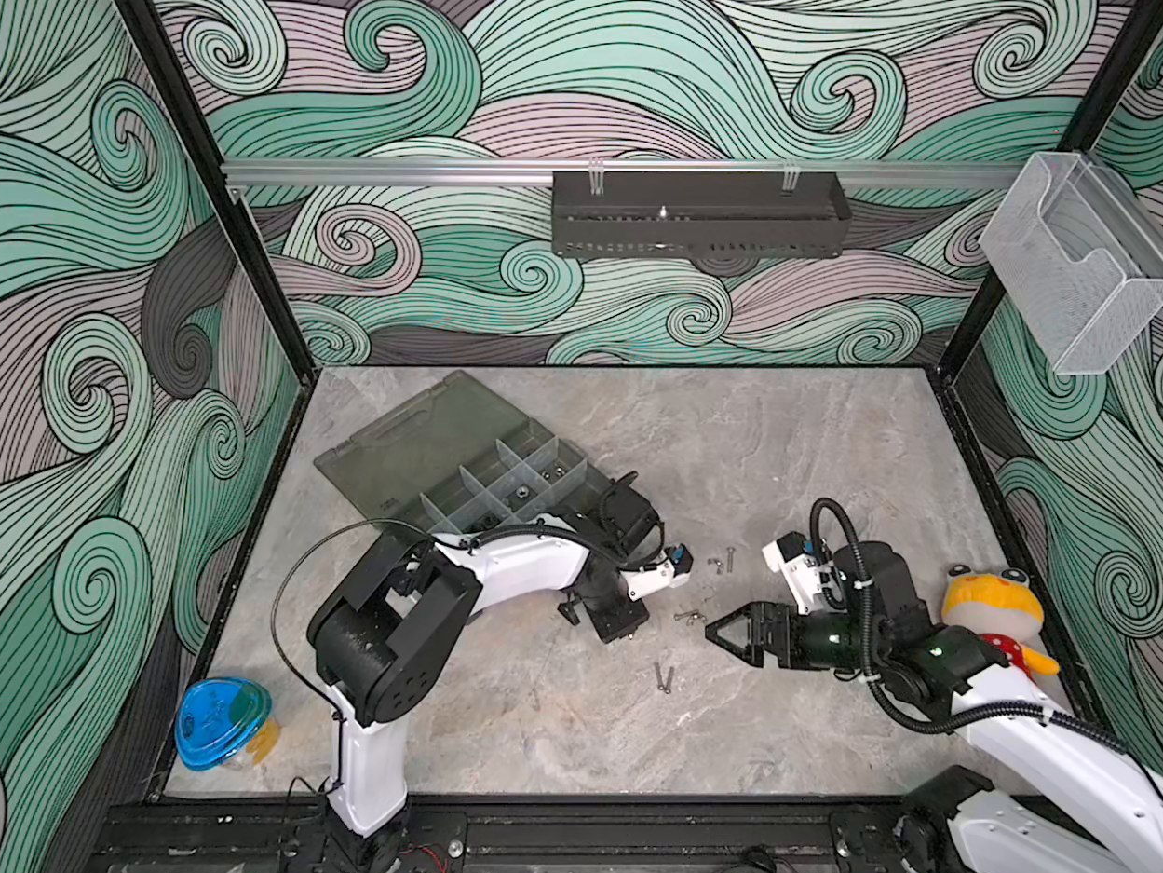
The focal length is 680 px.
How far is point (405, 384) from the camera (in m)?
1.22
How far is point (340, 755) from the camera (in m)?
0.57
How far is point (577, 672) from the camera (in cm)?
88.3
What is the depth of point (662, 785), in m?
0.80
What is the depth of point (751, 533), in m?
1.02
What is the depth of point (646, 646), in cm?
90.5
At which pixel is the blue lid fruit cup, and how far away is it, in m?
(223, 722), 0.742 m
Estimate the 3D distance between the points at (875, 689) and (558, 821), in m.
0.40
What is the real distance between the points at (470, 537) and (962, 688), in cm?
42.7
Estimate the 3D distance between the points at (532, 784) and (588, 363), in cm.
71.0
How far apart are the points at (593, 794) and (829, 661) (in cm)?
32.2
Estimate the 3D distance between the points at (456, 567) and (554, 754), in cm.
42.5
